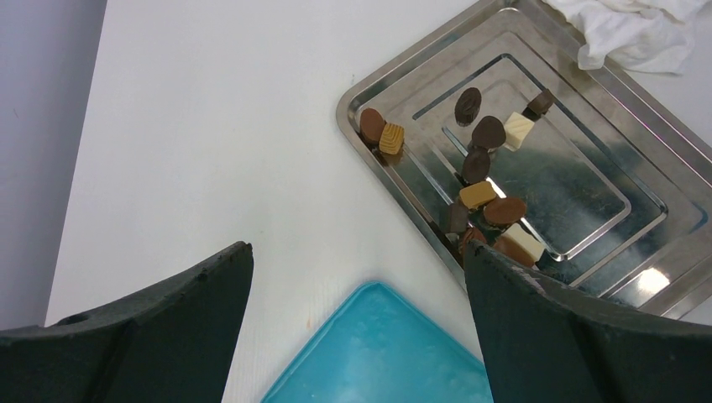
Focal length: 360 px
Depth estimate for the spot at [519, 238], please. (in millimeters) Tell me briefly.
The distance between the lens and the spot at [519, 238] is 316 mm.
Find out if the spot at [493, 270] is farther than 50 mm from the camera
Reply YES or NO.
YES
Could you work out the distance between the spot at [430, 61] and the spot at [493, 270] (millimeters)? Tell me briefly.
distance from the spot at [430, 61] to the spot at [493, 270] is roughly 330 mm
